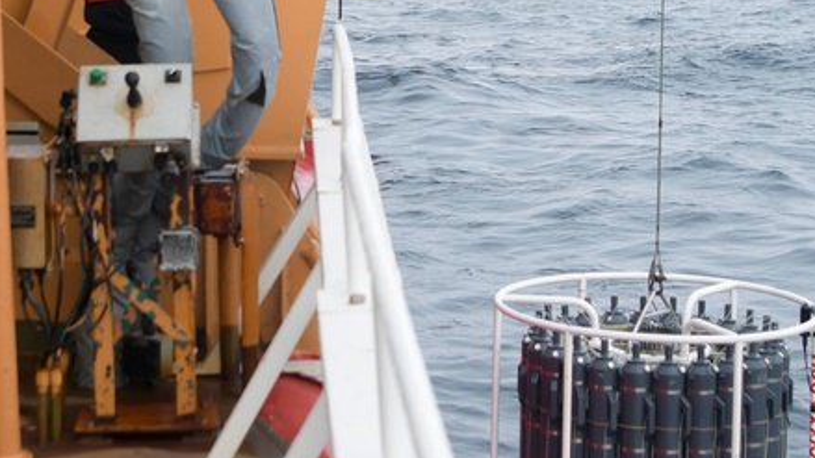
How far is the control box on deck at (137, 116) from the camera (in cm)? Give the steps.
Edge pixels: (75, 116), (199, 116)
Real size ≈ 35.4 cm
Apparent size = 199 - 75 = 124 px
Focal length ≈ 1960 px
Distance = focal length · real size / apparent size = 1960 · 35.4 / 124 = 559.5 cm
